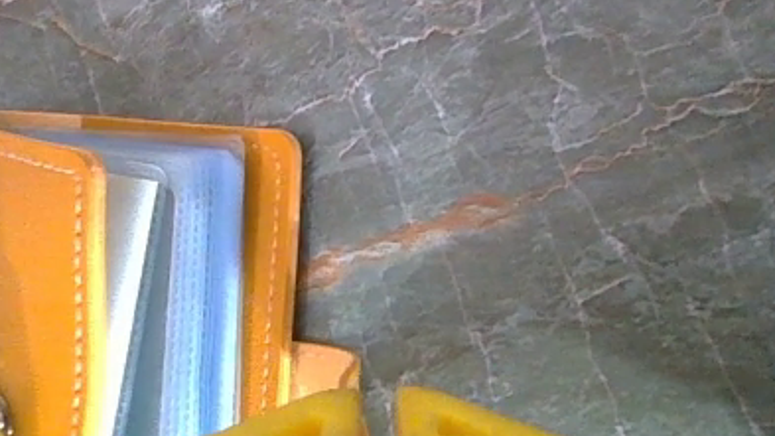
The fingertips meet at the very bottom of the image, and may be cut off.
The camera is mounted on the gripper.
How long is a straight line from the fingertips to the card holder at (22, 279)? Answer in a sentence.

The card holder at (22, 279) sits 7.1 cm from the gripper's fingertips.

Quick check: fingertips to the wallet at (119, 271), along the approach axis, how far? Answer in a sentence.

The fingertips would draw even with the wallet after a forward move of 3.0 cm.

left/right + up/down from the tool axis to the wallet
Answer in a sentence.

For a straight-on approach to the wallet, shift the end effector 4.1 cm left and 0.1 cm up.

